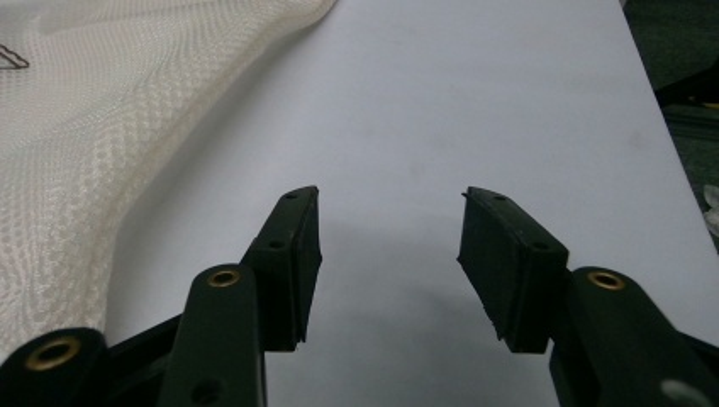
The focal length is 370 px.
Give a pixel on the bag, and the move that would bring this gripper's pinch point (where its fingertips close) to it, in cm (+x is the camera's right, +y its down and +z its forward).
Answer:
(102,144), offset (-9.8, -2.7, 1.5)

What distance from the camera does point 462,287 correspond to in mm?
122

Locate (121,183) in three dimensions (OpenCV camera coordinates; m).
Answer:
(-0.080, -0.006, 0.124)

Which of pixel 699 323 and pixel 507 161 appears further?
pixel 507 161

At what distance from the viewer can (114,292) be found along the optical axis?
12.9cm

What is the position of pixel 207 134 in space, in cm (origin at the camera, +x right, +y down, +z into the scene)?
(-7.3, -3.3, 17.7)

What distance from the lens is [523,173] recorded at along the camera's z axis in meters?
0.15

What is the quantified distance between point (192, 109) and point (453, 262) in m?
0.12

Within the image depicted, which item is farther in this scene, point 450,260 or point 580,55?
point 580,55

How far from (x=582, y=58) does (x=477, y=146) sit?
91 mm

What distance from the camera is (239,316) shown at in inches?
2.25

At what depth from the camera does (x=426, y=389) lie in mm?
105

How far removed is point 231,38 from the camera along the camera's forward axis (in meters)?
0.18

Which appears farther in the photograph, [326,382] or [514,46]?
[514,46]

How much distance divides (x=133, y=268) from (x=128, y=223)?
0.02 m

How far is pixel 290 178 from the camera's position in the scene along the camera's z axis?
0.16 metres

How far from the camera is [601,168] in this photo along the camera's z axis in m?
0.15

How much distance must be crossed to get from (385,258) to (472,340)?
38mm
